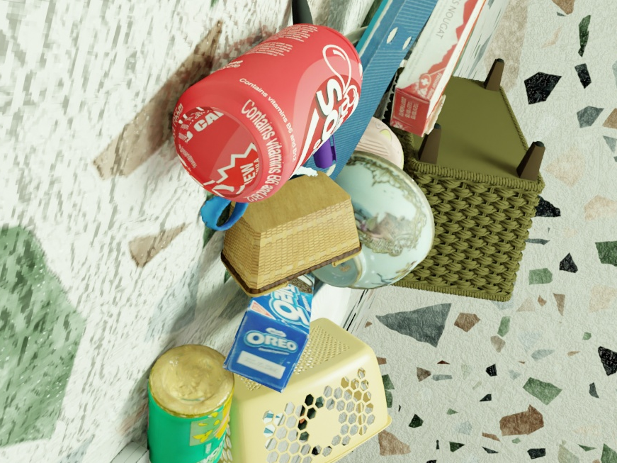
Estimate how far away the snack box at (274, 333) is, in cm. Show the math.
Edges: (305, 275), (259, 384)
Physical span ≈ 11.2 cm
Span in the image = √((305 − 259)² + (384 − 275)²) = 118 px
Focal length ≈ 650 px
Depth = focal length × physical span / span in the image = 650 × 11.2 / 118 = 61.7 cm
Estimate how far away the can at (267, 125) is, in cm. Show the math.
Edges: (340, 32), (194, 179)
Physical span ≈ 13.0 cm
Span in the image = √((340 − 194)² + (179 − 32)²) = 207 px
Depth = focal length × physical span / span in the image = 650 × 13.0 / 207 = 40.8 cm
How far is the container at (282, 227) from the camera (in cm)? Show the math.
Edges: (221, 260), (351, 204)
Physical span ≈ 11.9 cm
Span in the image = √((351 − 221)² + (260 − 204)²) = 142 px
Depth = focal length × physical span / span in the image = 650 × 11.9 / 142 = 54.5 cm
